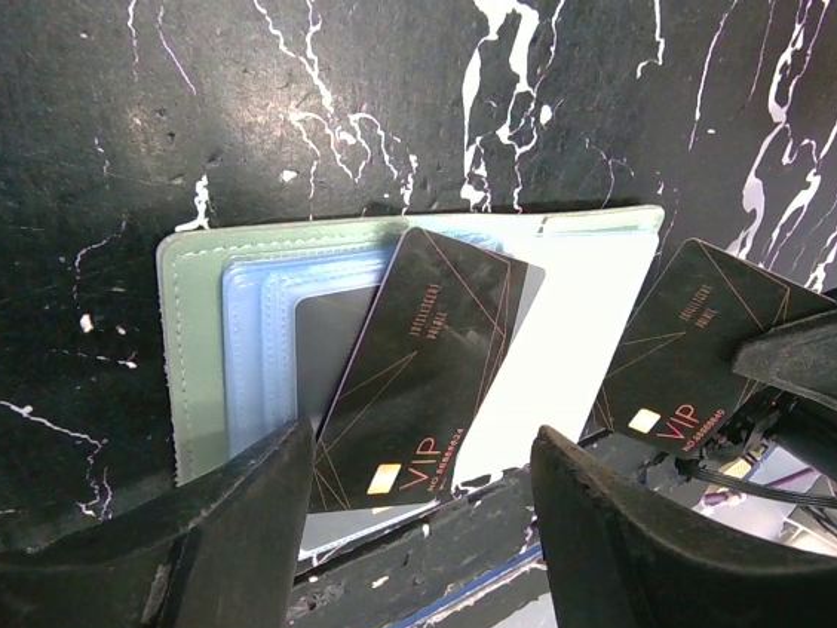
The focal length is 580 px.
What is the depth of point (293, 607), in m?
0.213
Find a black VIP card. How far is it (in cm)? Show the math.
Pixel: (671, 386)
Edge pixels: (639, 307), (756, 389)
Span in pixels = sqrt((756 - 639)^2 + (389 - 307)^2) = 143 px
Actual span ≈ 5.3 cm
Depth = focal length * actual span / span in pixels = 580 * 5.3 / 143 = 21.5 cm
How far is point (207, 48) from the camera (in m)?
0.102
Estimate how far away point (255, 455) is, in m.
0.117
